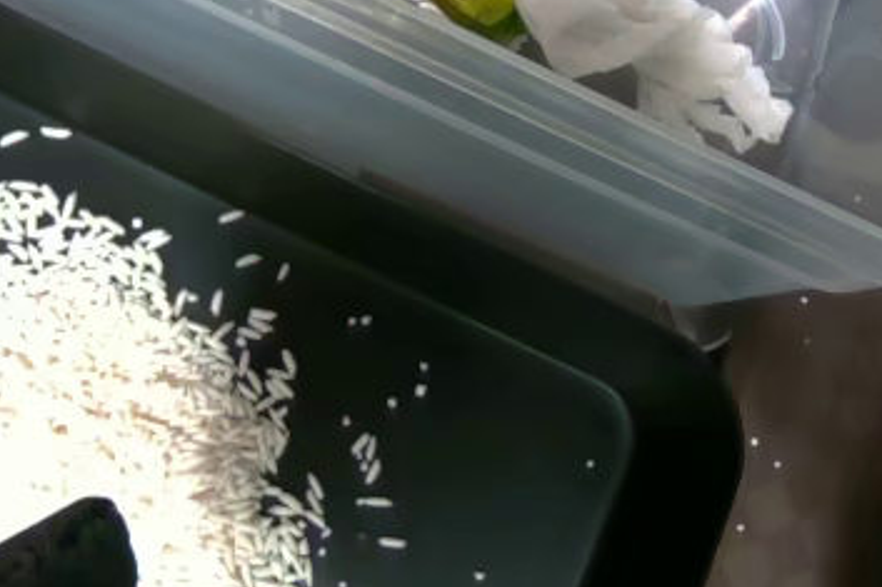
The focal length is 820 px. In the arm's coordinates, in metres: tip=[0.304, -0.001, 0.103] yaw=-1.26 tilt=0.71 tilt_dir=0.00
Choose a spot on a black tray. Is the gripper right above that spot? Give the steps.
Black tray: pixel (568, 385)
Spot straight below the gripper: (378, 477)
Gap right in the picture ≈ 0.049 m
Gap up in the picture ≈ 0.024 m
Picture right, in the arm's axes = (cos(yaw), sin(yaw)) = (cos(-1.26), sin(-1.26)) = (0.306, -0.952)
Picture up, in the arm's axes = (-sin(yaw), cos(yaw)) = (0.952, 0.306)
Move = gap right × picture right + gap up × picture up = 0.049 × (0.306, -0.952) + 0.024 × (0.952, 0.306) = (0.038, -0.039) m
New position = tip + move = (0.304, -0.001) + (0.038, -0.039) = (0.342, -0.040) m
Length of the move = √(0.038² + (-0.039)²) = 0.054 m
Lined up (within 0.02 m)? 0.054 ≥ 0.02, so no
